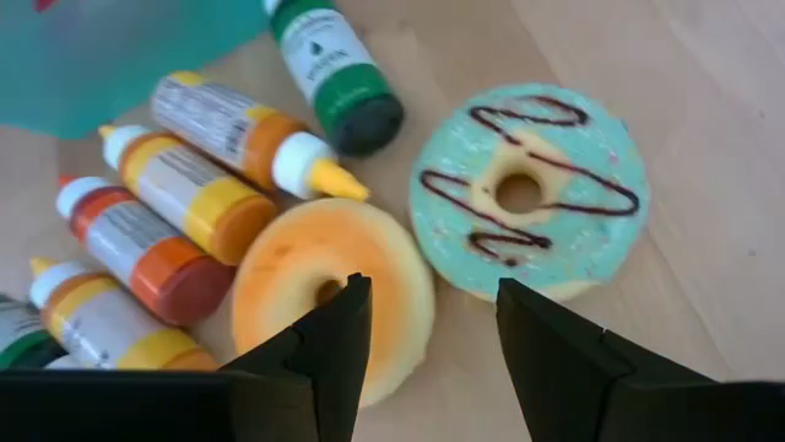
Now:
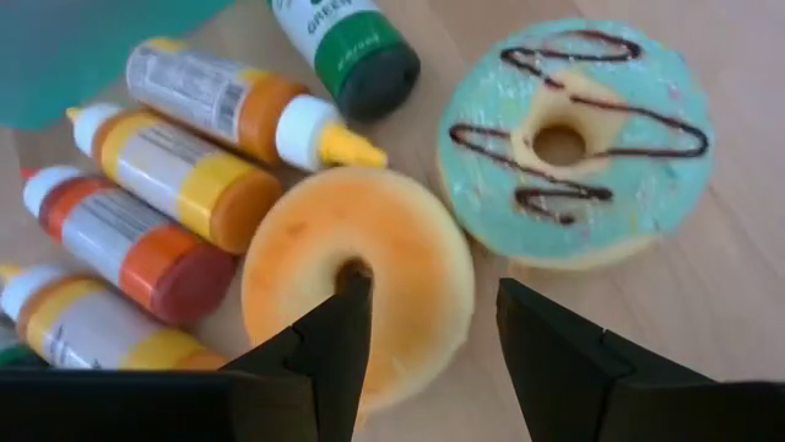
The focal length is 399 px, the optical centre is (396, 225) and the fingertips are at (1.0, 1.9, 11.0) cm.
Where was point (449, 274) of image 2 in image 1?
[412, 300]
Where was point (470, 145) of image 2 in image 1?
[435, 190]
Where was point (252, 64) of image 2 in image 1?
[260, 100]
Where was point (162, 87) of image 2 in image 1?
[182, 116]
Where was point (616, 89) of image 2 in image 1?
[564, 150]
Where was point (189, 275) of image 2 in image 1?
[190, 283]
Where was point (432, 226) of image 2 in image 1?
[400, 257]
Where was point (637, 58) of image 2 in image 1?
[583, 124]
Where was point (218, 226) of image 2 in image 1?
[218, 242]
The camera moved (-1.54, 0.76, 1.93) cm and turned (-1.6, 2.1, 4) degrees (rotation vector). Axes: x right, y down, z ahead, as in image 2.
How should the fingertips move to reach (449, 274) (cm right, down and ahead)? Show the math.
Same point in image 1: (412, 300)
Lens distortion: small
With the camera's turn undone = (412, 300) rotated by (1.6, -2.1, -4) degrees = (402, 288)
Shift in x = 402 − 449 = -47 px
Pixels from centre = 402 − 396 = 6 px
Depth = (focal length × move right − pixels from centre × move ahead) ÷ shift = (399 × (-1.54) − 6 × 1.93) ÷ (-47) = (-614.46 − 11.58) ÷ (-47) = -626.04 ÷ (-47) = 13.3 cm
Right of the camera = (x − centre x) × depth ÷ focal length = (449 − 396) × 13.3 ÷ 399 = 1.8 cm
Down from the camera = (y − centre y) × depth ÷ focal length = (274 − 225) × 13.3 ÷ 399 = 1.6 cm
Offset = (right, down, depth) − fingertips = (1.8, 1.6, 13.3) − (1.0, 1.9, 11.0) = (0.8, -0.3, 2.3) cm
If I closed now, would that point be between the fingertips? no
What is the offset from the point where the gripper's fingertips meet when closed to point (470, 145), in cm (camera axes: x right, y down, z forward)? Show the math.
Same point in image 1: (435, 190)
Lens distortion: small
With the camera's turn undone = (435, 190) rotated by (1.6, -2.1, -4) degrees = (417, 177)
Shift in x = 417 − 470 = -53 px
Pixels from centre = 417 − 396 = 21 px
Depth = (focal length × move right − pixels from centre × move ahead) ÷ shift = (399 × (-1.54) − 21 × 1.93) ÷ (-53) = (-614.46 − 40.53) ÷ (-53) = -654.99 ÷ (-53) = 12.4 cm
Right of the camera = (x − centre x) × depth ÷ focal length = (470 − 396) × 12.4 ÷ 399 = 2.3 cm
Down from the camera = (y − centre y) × depth ÷ focal length = (145 − 225) × 12.4 ÷ 399 = -2.5 cm
Offset = (right, down, depth) − fingertips = (2.3, -2.5, 12.4) − (1.0, 1.9, 11.0) = (1.3, -4.4, 1.4) cm
If I closed now, would that point be between the fingertips? no
